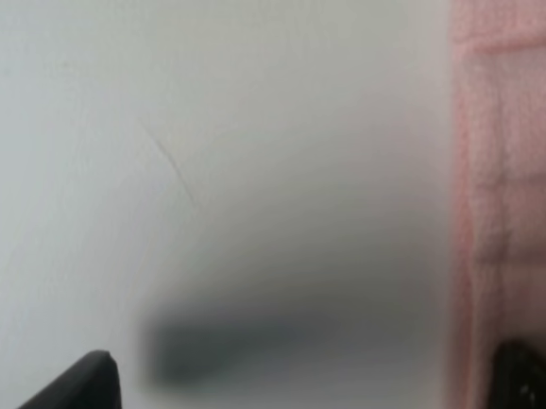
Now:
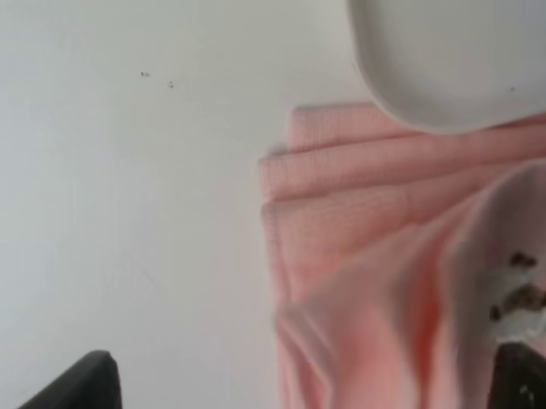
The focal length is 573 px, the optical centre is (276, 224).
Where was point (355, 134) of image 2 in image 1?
out of view
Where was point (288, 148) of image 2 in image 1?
out of view
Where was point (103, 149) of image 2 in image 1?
out of view
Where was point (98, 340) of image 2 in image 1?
[72, 263]
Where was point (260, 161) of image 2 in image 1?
out of view
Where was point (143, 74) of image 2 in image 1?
out of view
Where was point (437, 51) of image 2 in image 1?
out of view
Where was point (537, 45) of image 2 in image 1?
out of view
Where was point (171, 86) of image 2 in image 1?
out of view
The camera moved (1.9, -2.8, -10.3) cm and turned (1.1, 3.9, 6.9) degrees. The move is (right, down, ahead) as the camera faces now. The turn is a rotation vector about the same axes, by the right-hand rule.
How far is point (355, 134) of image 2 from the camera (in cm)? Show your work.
In image 1: out of view, so can't triangulate
Estimated depth ~ 20.2 cm
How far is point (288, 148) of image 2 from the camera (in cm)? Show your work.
In image 1: out of view, so can't triangulate
Estimated depth ~ 20.1 cm
